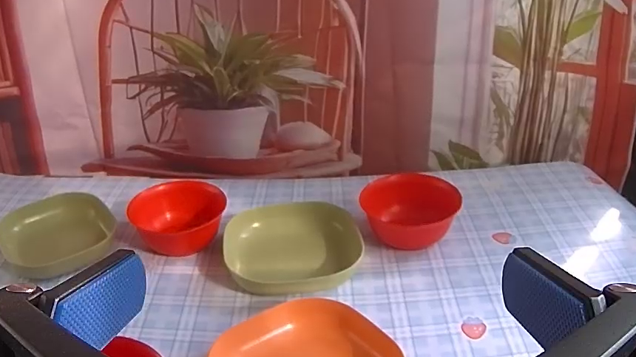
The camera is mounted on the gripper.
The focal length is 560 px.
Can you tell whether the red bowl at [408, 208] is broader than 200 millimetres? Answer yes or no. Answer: no
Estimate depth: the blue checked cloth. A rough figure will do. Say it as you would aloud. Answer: six hundred eighty-five millimetres
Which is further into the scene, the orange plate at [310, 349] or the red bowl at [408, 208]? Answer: the red bowl
